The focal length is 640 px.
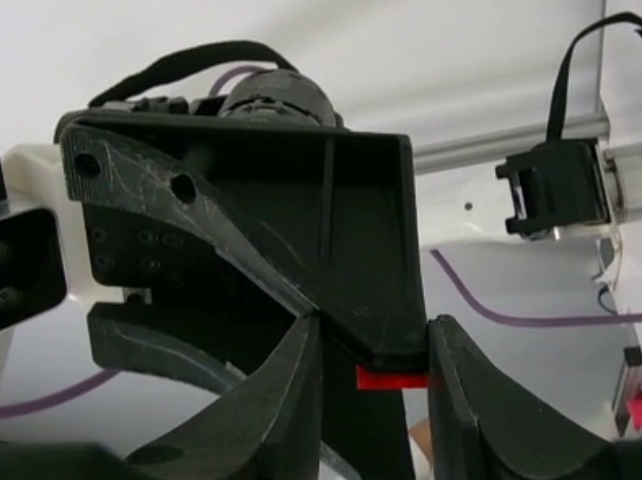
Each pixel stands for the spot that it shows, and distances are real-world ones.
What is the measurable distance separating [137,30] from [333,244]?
763mm

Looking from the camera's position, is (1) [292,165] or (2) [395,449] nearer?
(2) [395,449]

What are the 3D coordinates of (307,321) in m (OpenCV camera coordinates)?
(-0.003, 0.017, 0.136)

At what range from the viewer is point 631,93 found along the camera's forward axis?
68.8 cm

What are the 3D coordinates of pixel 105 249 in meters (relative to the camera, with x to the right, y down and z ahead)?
(-0.070, 0.003, 0.219)

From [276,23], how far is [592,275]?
33.68 inches

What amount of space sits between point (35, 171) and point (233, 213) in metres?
0.094

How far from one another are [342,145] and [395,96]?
76.8 cm

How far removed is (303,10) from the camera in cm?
80.8

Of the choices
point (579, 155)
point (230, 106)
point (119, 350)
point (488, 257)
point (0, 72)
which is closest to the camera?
point (119, 350)

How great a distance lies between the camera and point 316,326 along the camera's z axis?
0.435 ft

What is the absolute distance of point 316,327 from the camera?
5.17 inches

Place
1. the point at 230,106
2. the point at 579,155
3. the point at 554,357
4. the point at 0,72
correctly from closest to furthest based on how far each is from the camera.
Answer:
the point at 230,106, the point at 579,155, the point at 0,72, the point at 554,357

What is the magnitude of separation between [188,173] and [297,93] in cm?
10.8

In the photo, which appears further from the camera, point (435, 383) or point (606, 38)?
point (606, 38)

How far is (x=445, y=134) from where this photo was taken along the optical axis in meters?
0.992

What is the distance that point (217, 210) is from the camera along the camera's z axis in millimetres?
174

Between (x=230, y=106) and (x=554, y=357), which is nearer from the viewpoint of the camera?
(x=230, y=106)

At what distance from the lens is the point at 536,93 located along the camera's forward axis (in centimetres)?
91.2

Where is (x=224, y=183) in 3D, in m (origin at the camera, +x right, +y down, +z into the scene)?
(-0.029, -0.017, 0.198)

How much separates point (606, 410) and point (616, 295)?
0.260 metres

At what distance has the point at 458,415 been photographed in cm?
8.8

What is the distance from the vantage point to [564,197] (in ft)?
1.618
